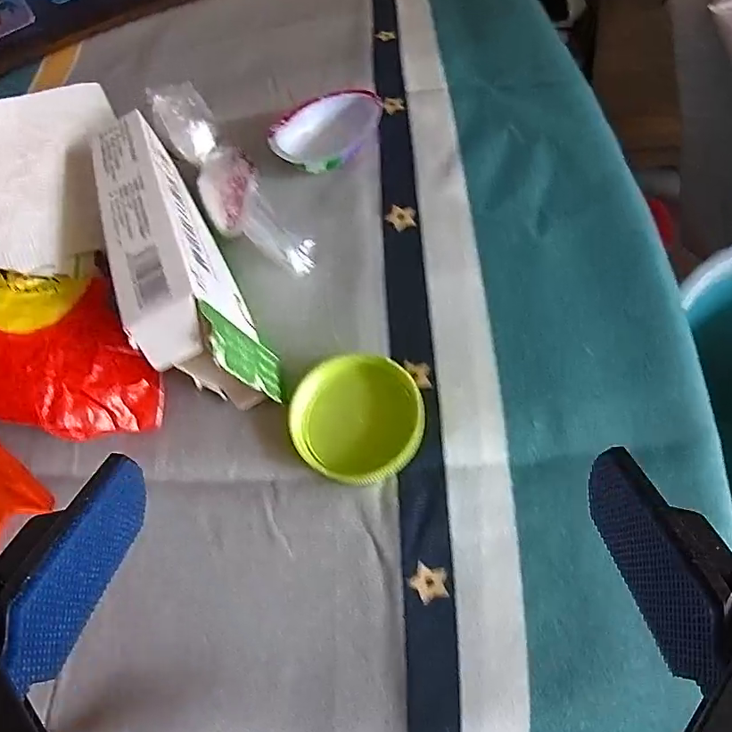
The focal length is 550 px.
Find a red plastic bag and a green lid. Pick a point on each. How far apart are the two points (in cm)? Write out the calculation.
Red plastic bag: pixel (52, 373), depth: about 22.2 cm
Green lid: pixel (358, 416), depth: about 23.6 cm
Difference across the image: about 14.2 cm
Depth difference = 23.6 - 22.2 = 1.4 cm
Distance = sqrt(difference across the image^2 + depth difference^2) = sqrt(14.2^2 + 1.4^2) = 14.3 cm
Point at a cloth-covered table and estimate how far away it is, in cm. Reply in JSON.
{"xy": [231, 621], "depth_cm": 19.9}
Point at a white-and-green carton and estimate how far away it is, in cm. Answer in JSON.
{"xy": [168, 257], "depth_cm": 21.0}
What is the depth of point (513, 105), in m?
0.319
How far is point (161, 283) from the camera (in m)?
0.203
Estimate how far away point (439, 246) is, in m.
0.275
